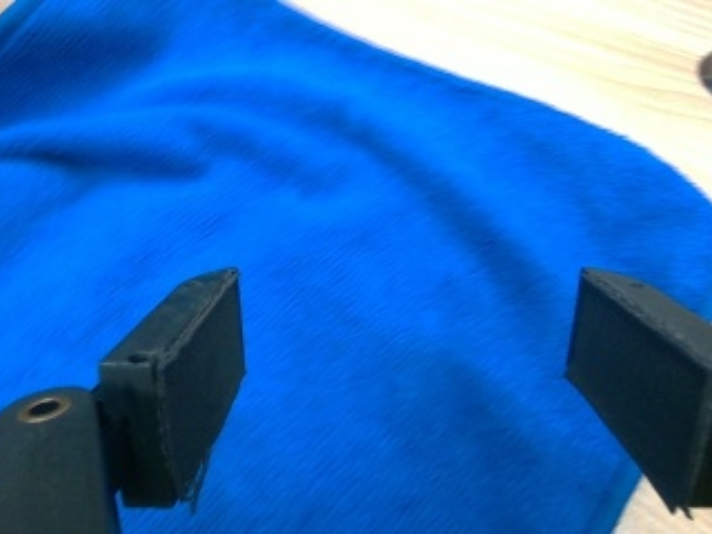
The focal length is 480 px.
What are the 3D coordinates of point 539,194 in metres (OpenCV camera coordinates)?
(0.066, -0.026, 0.172)

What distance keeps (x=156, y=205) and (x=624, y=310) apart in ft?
0.511

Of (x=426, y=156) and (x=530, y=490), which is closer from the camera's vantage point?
(x=530, y=490)

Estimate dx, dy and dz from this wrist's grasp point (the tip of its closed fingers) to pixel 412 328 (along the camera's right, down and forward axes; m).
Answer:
(0.007, 0.011, 0.038)

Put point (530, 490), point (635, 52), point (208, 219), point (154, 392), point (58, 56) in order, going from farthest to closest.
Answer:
point (635, 52), point (58, 56), point (208, 219), point (530, 490), point (154, 392)

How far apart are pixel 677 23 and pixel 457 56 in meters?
0.116

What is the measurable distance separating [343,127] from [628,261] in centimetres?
11.5

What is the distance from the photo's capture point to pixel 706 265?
5.90 inches

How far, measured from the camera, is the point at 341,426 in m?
0.135

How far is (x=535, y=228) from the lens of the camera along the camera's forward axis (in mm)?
165

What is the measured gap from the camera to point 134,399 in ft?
0.217

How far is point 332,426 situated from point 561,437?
0.208ft

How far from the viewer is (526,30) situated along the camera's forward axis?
237 millimetres

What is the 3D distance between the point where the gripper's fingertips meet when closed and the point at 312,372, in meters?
0.046

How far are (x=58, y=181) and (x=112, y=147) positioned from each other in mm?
23

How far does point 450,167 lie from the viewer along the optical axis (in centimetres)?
18.1

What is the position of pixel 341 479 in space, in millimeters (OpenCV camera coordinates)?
(-4, 57, 129)

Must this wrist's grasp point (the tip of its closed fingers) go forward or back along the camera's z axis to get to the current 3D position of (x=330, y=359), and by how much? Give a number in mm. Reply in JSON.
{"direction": "forward", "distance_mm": 34}

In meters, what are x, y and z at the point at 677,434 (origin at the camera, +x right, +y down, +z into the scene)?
(0.048, 0.025, 0.070)

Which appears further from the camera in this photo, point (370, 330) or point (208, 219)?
point (208, 219)

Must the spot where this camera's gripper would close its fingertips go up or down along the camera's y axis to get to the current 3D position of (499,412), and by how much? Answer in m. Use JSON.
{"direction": "down", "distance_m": 0.033}

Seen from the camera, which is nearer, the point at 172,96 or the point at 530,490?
the point at 530,490

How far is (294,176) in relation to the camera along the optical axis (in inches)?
7.19

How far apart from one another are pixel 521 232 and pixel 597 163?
0.041 meters

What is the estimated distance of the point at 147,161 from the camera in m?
0.186

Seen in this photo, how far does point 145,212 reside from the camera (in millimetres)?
176

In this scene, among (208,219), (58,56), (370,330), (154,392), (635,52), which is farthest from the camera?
(635,52)
